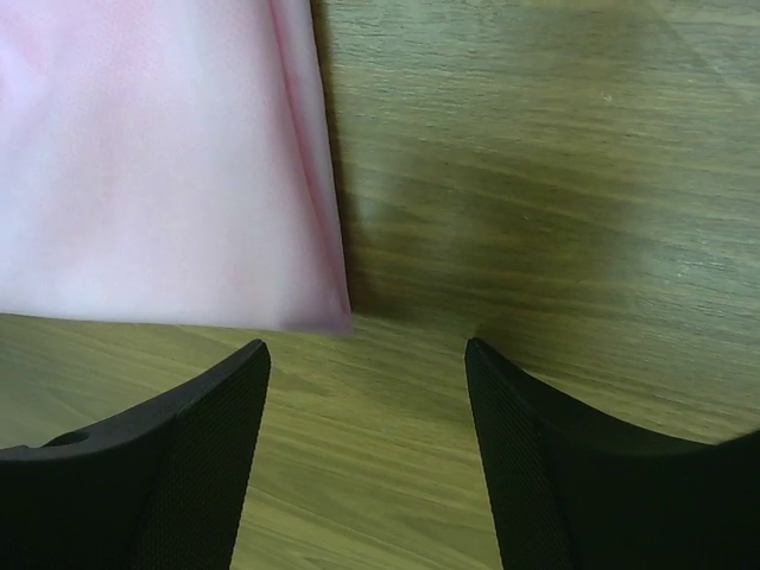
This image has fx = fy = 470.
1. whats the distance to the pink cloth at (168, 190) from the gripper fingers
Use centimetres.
Approximately 8cm.
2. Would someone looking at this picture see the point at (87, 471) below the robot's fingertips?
Yes.
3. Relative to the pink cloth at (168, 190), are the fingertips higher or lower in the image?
Lower.
